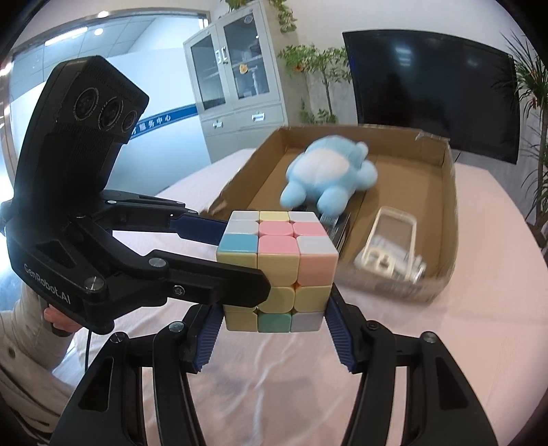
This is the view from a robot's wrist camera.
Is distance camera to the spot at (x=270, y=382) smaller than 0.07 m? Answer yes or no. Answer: No.
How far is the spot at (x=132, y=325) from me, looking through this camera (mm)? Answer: ~272 mm.
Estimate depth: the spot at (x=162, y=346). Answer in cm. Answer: ~5.7 cm.
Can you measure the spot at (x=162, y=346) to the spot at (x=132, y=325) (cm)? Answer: ~31.9 cm.
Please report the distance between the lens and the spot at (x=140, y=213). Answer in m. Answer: ~0.120 m.
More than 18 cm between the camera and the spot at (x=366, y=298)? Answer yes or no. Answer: Yes.
